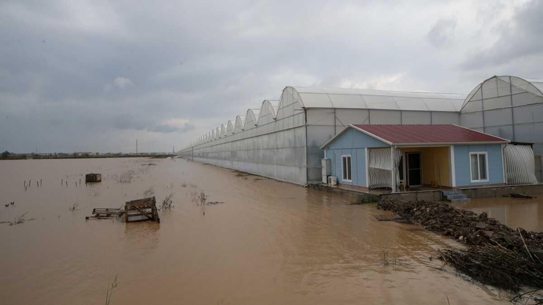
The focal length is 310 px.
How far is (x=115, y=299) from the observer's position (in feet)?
16.8

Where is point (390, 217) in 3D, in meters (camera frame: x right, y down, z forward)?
(4.06, 2.23, 10.53)

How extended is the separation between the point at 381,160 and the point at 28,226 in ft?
48.4

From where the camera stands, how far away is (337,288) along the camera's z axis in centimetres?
528

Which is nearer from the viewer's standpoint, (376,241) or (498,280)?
(498,280)

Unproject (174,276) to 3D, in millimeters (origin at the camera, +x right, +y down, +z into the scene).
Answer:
(-1879, 2416, 6012)

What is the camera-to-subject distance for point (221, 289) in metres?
5.41

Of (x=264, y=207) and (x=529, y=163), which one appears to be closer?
(x=264, y=207)

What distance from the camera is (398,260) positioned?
6.55 metres

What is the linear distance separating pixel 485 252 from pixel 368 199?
7742mm

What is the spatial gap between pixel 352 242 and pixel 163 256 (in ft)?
15.3

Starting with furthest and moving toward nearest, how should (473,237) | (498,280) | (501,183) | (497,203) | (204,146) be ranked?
(204,146) > (501,183) > (497,203) > (473,237) > (498,280)

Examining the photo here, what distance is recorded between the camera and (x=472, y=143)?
15695mm

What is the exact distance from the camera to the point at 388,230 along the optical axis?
896 centimetres

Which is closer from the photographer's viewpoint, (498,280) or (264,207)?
(498,280)

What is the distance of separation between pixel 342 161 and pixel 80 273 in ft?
47.3

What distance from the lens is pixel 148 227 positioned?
10266 mm

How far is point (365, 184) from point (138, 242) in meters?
11.2

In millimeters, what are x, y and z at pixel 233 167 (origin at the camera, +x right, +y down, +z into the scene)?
(-5206, 2089, 42594)

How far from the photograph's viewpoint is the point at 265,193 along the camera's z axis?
18.2 meters

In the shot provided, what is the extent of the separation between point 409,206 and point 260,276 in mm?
7367

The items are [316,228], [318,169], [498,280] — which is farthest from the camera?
[318,169]

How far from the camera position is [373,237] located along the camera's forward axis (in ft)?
27.2
